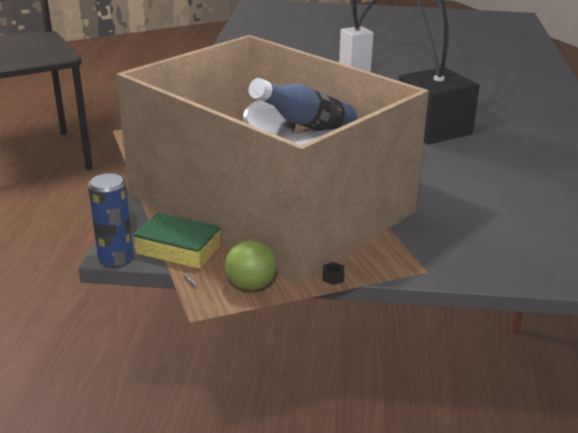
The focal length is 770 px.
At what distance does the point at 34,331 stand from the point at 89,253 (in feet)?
3.820

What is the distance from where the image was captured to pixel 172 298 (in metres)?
2.385

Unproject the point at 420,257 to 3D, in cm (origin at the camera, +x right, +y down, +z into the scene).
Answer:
(20.5, 6.4, 119.1)

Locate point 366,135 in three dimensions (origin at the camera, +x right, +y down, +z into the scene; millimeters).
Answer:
(112, -118, 1115)

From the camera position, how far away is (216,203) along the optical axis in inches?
46.74

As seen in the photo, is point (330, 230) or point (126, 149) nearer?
point (330, 230)

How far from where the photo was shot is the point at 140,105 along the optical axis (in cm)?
122.9

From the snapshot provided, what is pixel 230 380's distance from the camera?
6.789ft

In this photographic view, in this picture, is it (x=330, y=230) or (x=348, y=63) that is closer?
(x=330, y=230)

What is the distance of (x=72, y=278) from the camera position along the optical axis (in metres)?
2.472

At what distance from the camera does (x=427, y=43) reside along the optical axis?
2.124 m

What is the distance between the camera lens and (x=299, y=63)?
1.363 m

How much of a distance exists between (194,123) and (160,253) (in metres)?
0.203

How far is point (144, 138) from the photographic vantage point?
49.51 inches

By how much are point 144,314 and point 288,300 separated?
51.52 inches

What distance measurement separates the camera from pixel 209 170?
1168 mm

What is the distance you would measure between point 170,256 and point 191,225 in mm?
64

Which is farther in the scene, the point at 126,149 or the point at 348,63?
the point at 348,63

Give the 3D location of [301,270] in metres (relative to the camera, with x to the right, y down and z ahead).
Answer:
(0.018, 0.078, 1.113)

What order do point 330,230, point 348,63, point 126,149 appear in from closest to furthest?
point 330,230 < point 126,149 < point 348,63

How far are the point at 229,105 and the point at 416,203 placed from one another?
39.9 centimetres

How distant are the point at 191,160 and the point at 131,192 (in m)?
0.204

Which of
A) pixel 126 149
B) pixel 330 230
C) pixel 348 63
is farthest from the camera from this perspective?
pixel 348 63
